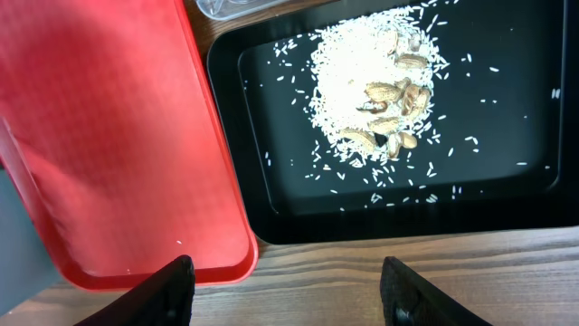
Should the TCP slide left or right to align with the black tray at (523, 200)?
right
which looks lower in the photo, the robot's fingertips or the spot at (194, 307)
the spot at (194, 307)
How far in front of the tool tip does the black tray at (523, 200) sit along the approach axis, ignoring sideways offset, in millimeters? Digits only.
136
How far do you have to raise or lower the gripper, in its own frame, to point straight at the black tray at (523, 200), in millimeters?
58 down
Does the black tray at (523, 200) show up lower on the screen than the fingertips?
no
